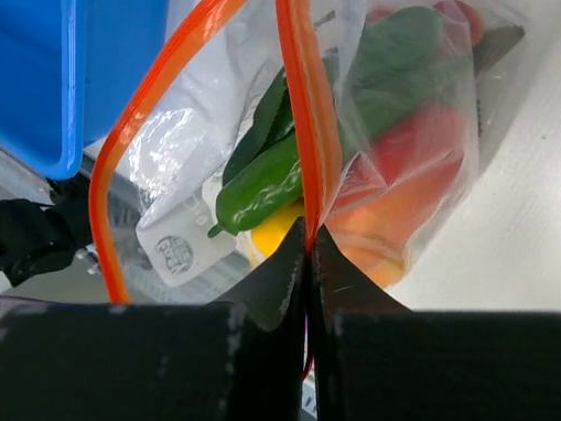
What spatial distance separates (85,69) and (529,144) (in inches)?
14.16

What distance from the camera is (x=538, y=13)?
25.6cm

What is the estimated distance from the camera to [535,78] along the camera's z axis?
0.269 metres

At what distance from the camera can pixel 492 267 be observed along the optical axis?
33.8cm

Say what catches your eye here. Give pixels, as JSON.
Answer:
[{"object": "green pepper", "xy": [282, 168]}, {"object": "zipper", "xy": [302, 96]}]

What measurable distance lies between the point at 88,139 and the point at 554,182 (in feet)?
1.287

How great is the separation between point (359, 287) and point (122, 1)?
0.376 meters

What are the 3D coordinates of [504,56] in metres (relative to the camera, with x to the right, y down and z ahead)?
(0.156, -0.107, 0.274)

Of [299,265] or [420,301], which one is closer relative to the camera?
[299,265]

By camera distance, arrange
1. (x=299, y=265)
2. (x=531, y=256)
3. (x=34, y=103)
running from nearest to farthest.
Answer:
(x=299, y=265) < (x=531, y=256) < (x=34, y=103)

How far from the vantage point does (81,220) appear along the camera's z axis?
556mm

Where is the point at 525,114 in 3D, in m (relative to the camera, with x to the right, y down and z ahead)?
(0.174, -0.069, 0.280)

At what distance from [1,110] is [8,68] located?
0.095 meters

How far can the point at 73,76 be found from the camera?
35.1 cm

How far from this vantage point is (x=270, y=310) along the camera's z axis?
0.272 ft

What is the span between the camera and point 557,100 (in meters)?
0.266

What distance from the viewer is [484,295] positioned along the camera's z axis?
0.354 metres

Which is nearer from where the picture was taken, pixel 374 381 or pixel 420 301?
pixel 374 381
